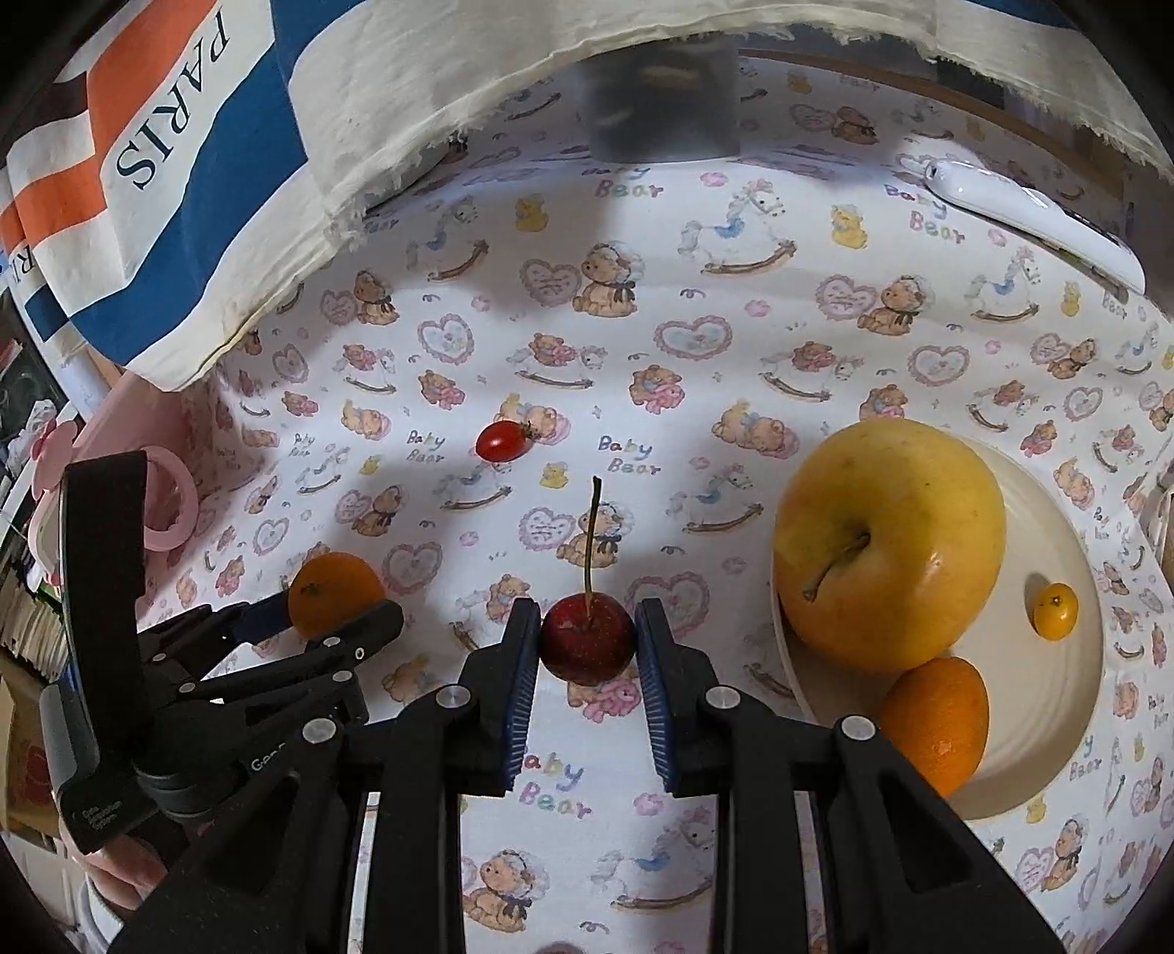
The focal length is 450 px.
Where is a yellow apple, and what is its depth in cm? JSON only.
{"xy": [890, 528], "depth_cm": 10.9}
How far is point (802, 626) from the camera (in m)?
0.132
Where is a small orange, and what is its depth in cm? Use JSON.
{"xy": [332, 588], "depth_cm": 17.6}
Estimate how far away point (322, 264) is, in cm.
15.6
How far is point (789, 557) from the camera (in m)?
0.139
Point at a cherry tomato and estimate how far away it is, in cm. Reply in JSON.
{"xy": [503, 442], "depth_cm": 24.9}
